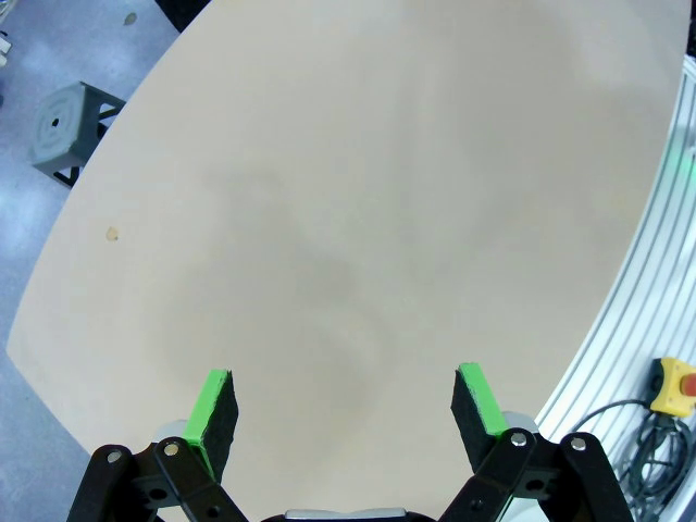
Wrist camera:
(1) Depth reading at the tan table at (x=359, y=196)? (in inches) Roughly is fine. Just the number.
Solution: 15
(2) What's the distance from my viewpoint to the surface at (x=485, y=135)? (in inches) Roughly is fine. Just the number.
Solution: 15
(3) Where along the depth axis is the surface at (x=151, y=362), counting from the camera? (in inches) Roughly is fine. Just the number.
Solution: 15
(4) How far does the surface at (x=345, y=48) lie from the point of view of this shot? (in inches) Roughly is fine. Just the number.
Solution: 16
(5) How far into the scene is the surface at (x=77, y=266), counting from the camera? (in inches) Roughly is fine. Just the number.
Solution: 16
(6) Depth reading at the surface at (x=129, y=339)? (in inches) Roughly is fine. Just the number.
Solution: 15
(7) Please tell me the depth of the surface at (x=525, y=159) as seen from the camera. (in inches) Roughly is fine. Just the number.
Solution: 15
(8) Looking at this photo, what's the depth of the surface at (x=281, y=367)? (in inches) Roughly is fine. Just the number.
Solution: 15
